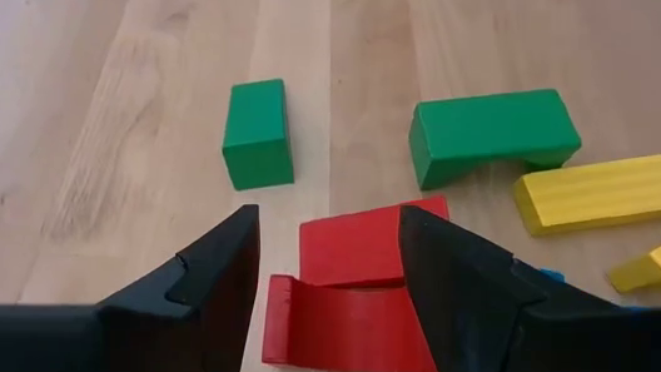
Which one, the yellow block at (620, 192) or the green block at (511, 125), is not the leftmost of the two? the yellow block
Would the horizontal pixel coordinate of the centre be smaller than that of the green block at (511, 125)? yes
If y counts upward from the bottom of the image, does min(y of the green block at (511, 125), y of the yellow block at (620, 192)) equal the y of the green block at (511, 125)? no
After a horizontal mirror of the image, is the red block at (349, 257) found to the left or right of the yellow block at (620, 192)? right
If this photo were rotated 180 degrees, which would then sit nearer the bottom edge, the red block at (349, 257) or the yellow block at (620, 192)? the yellow block
